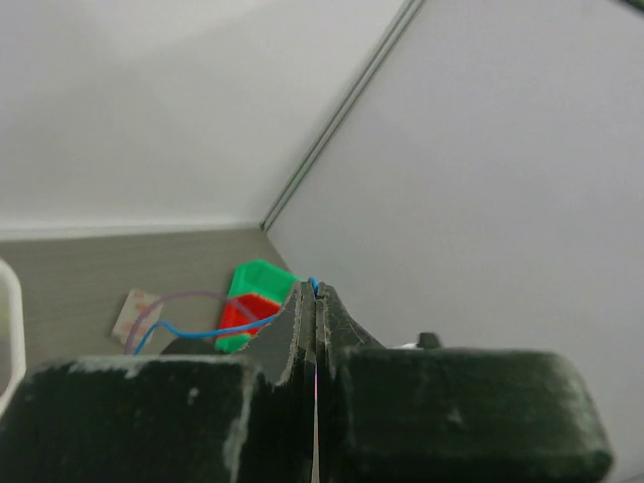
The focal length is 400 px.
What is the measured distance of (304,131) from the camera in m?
1.067

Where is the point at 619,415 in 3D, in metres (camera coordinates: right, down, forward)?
(0.548, 0.317, 0.722)

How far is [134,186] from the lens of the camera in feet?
2.849

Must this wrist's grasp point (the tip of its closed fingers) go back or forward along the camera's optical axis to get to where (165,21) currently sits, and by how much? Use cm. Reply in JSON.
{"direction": "forward", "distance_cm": 50.1}

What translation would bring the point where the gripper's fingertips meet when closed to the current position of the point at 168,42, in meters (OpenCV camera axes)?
(-0.265, -0.367, 0.529)

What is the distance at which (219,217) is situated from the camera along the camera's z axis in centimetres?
113.1

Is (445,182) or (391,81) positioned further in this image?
(391,81)

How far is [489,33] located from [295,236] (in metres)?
0.721

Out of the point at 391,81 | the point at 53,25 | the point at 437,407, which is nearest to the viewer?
the point at 437,407

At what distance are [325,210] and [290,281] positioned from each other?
9.32 inches

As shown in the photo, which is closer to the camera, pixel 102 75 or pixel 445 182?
pixel 102 75

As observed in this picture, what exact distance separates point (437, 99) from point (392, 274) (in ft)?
1.415

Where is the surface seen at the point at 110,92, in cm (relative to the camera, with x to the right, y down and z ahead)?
(-37.2, -26.5, 68.3)

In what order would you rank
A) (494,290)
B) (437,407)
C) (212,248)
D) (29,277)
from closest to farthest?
1. (437,407)
2. (29,277)
3. (494,290)
4. (212,248)

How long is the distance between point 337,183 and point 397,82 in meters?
0.303

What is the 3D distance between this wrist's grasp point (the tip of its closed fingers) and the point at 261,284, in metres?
0.900

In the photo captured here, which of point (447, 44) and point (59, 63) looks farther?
point (447, 44)

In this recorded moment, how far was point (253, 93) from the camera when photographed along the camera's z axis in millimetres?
867

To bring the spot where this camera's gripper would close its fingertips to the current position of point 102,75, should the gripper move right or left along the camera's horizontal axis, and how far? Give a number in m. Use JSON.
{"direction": "left", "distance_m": 0.367}

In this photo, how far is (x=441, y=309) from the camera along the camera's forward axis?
93.0 cm

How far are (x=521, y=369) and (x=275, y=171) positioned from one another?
1124 mm

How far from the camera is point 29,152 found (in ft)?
2.231

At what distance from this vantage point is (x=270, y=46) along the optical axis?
2.641 feet

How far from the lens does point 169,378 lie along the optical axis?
0.033 m

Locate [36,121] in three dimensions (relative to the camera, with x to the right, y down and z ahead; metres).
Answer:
(-0.476, -0.203, 0.649)

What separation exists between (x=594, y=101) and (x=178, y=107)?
2.591 feet

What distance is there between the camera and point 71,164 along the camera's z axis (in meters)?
0.743
